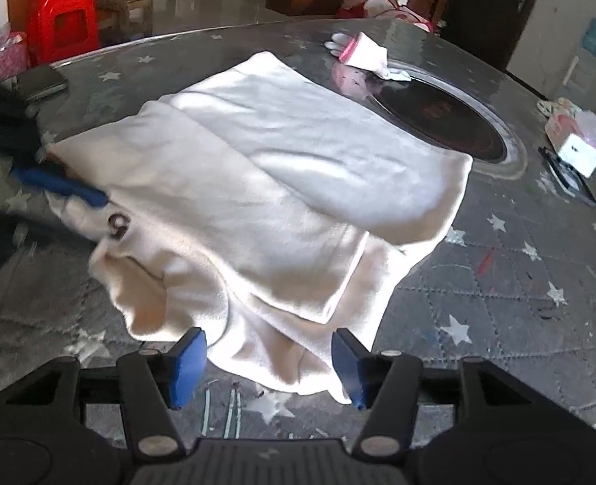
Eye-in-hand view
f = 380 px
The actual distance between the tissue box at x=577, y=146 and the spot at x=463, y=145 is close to 29.0 centimeters.
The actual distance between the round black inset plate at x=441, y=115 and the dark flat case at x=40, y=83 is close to 52.6 centimeters.
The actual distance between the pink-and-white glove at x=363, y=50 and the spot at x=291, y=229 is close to 39.1 centimeters.
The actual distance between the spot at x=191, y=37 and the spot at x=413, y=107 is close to 34.0 centimeters.
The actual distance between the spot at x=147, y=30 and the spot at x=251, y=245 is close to 213.1 centimeters.
